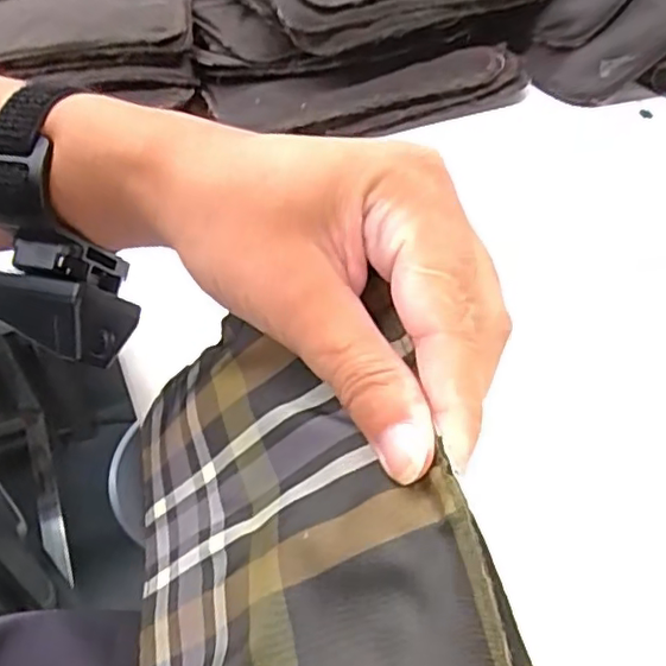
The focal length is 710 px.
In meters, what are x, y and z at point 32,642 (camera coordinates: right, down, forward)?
(-0.153, 0.158, 0.350)

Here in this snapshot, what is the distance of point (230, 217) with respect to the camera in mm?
210

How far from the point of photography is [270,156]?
0.217m

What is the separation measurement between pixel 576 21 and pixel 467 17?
7.8cm

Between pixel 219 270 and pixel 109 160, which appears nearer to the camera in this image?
pixel 219 270

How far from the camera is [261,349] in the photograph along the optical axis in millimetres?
242

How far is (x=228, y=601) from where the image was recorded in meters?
0.216

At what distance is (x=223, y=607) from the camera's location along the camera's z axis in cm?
21.8

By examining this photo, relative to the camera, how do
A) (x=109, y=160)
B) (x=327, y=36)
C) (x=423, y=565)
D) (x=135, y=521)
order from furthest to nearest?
(x=135, y=521) > (x=327, y=36) > (x=109, y=160) > (x=423, y=565)

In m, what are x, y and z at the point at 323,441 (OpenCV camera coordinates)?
(-0.003, 0.034, 0.220)

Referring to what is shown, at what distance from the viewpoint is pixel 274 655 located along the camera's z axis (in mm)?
193

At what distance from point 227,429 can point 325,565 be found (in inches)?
2.68

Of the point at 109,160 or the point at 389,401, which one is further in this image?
the point at 109,160

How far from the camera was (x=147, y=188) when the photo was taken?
0.229 meters

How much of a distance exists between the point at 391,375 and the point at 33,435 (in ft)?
3.348

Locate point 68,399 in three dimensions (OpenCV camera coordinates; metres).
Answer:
(-0.472, 0.119, 1.247)

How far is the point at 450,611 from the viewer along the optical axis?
0.566 feet

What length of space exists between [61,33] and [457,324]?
0.400 metres

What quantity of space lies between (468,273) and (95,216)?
141 mm

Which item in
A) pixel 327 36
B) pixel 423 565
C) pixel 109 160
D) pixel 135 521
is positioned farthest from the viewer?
pixel 135 521

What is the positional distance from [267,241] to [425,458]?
7.5 cm

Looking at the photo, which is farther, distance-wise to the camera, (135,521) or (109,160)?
(135,521)

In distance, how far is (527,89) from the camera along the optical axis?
497 mm
